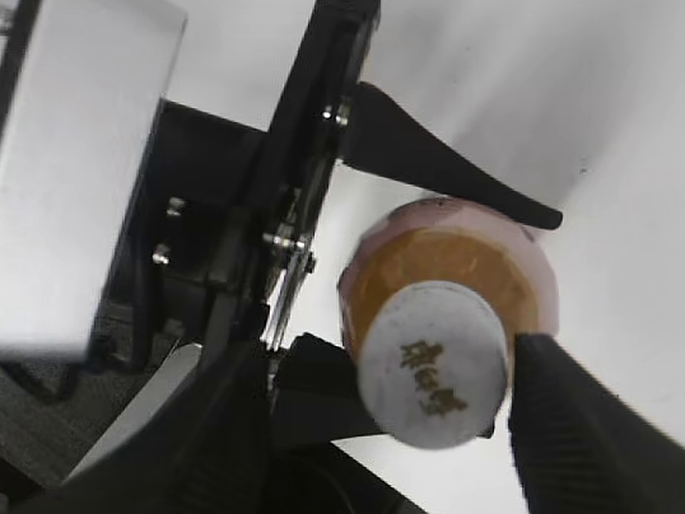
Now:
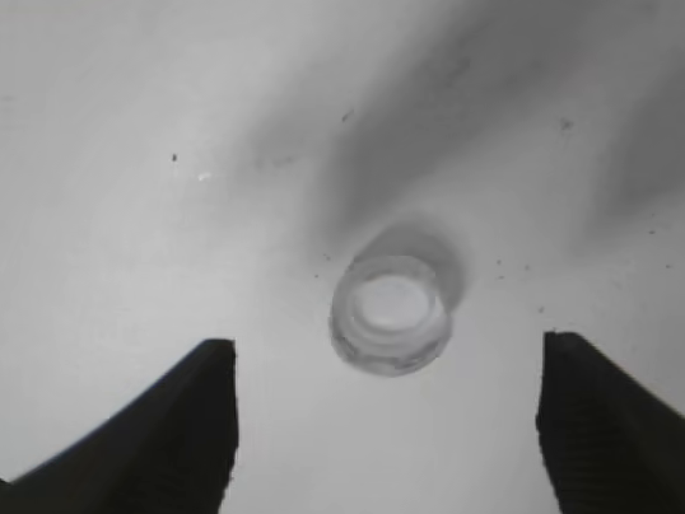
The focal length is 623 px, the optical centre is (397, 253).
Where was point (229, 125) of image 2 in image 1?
[644, 384]
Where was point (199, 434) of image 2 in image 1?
on the gripper
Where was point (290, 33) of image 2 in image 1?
[679, 348]
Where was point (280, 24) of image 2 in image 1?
[675, 345]
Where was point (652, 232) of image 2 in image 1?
out of view
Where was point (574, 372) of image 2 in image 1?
on the gripper
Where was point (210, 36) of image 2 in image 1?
[642, 348]
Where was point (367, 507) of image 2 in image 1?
out of view
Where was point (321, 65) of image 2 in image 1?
out of view
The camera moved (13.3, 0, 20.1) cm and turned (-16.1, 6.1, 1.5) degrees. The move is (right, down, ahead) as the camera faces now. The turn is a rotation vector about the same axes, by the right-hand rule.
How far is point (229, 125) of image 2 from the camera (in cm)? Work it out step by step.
Same point in image 1: (644, 384)
Lens distortion: small
With the camera's turn undone = (644, 384) rotated by (16.1, -6.1, -1.5) degrees = (567, 200)
Shift in x = 567 - 229 = 338 px
Pixels from centre = 567 - 397 = 170 px
Depth = (focal length · move right - pixels from centre · move ahead) / shift = (623 · 13.3 - 170 · 20.1) / 338 = (8285.9 - 3417) / 338 = 4868.9 / 338 = 14.4 cm
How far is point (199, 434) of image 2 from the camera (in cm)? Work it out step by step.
Same point in image 1: it moves with the camera, so can't triangulate
Depth ≈ 9.8 cm
